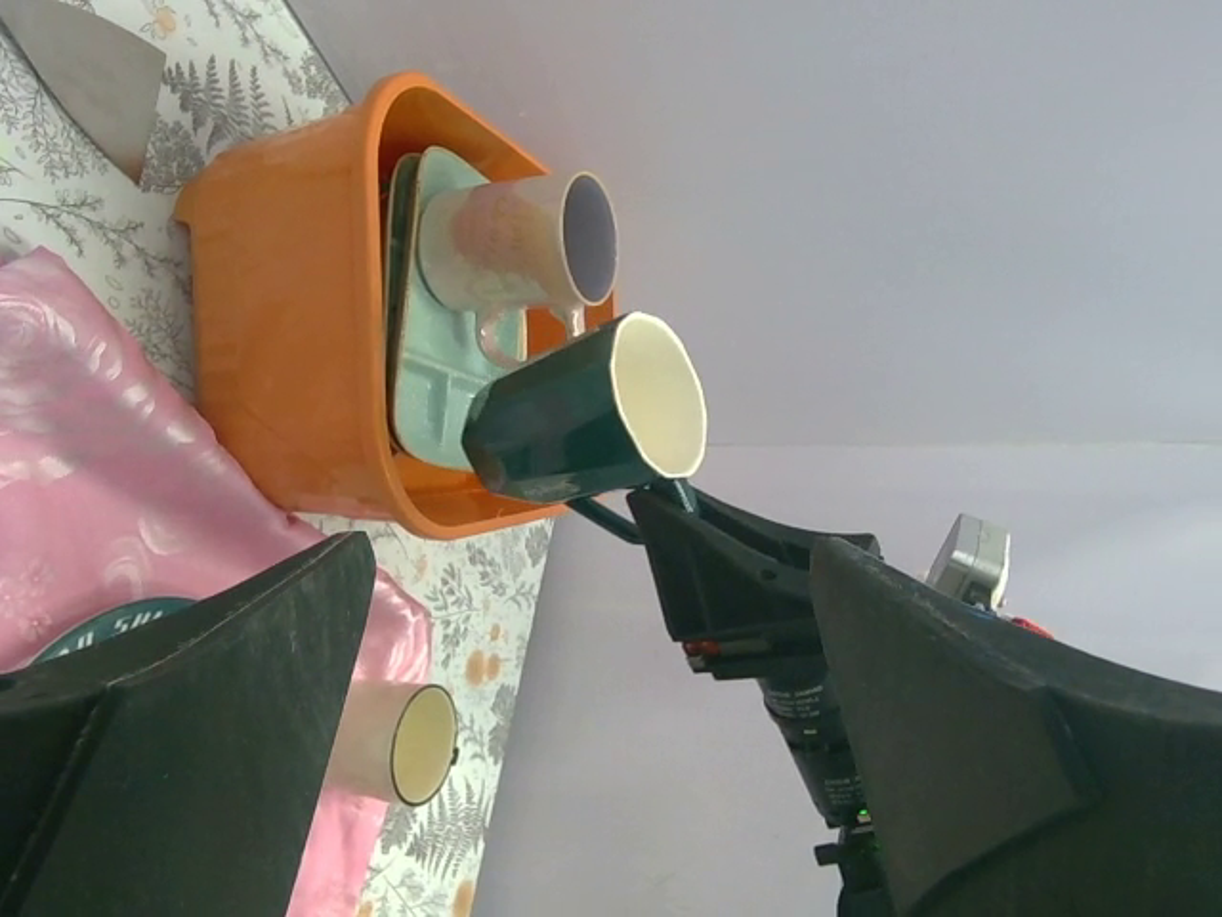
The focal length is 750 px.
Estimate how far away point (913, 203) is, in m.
0.657
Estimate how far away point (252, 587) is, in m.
0.111
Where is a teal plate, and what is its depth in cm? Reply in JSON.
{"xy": [440, 367], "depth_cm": 53.6}
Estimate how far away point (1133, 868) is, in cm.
6.3
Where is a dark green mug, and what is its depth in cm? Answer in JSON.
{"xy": [604, 415], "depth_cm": 33.8}
